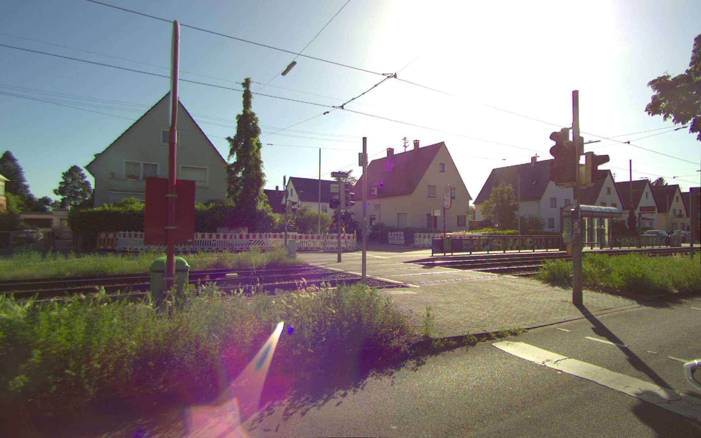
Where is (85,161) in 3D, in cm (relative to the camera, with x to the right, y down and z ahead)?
(-1790, -387, 2400)

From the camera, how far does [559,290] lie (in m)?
8.06

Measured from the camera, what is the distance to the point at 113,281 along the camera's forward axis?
937 centimetres

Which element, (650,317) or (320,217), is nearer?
(650,317)

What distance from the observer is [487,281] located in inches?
350

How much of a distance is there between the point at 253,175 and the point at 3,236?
13.9 metres

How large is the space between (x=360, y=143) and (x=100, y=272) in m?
8.98

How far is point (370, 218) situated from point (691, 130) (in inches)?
1276

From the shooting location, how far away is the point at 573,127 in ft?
23.4

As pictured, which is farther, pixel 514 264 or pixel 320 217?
pixel 320 217

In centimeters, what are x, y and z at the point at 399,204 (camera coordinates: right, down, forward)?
(510, -187, 3978)

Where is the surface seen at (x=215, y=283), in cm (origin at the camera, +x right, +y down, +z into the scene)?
(-349, 151, 910)

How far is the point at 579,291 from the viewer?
24.7 ft

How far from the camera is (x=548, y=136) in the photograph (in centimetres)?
743

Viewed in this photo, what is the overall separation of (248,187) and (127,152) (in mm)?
9659

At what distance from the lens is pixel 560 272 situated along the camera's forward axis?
374 inches

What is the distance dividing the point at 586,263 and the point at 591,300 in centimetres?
268

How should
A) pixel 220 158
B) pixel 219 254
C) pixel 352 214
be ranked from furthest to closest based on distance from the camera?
pixel 352 214, pixel 220 158, pixel 219 254

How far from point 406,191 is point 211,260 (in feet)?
93.6

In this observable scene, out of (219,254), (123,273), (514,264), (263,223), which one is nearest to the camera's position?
(123,273)

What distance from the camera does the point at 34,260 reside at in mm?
10193

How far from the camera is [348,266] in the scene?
472 inches
